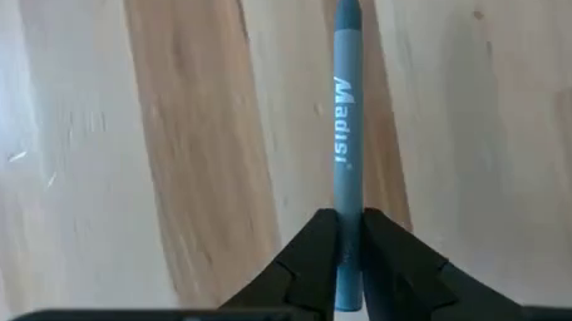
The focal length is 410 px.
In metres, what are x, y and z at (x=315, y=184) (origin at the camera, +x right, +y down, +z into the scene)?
(0.010, 0.008, 0.137)

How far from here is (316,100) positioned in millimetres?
136

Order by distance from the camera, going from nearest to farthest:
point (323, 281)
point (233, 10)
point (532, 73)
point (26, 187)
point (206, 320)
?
point (206, 320)
point (323, 281)
point (532, 73)
point (233, 10)
point (26, 187)

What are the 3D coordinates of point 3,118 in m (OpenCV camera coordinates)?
(-0.110, -0.016, 0.166)

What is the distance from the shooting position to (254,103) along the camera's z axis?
141mm

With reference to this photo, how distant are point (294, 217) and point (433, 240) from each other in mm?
47

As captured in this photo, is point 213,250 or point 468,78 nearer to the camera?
point 468,78

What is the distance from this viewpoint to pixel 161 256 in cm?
15.1

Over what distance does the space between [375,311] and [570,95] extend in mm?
92

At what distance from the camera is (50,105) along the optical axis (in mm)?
161

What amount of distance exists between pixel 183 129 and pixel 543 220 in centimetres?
12.3

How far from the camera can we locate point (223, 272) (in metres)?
0.146

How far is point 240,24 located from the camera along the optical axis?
142 millimetres

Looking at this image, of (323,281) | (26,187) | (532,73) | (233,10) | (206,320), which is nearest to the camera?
(206,320)

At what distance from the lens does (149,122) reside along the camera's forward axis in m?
0.151

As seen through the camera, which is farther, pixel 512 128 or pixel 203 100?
pixel 203 100

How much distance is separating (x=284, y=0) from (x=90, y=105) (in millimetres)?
82

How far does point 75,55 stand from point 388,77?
11.6cm

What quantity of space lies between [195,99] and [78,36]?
2.07 inches

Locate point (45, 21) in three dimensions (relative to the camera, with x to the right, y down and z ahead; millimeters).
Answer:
(-91, -53, 160)

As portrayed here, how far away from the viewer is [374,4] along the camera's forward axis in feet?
0.429

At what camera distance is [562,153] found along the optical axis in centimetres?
11.8

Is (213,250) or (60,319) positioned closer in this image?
(60,319)
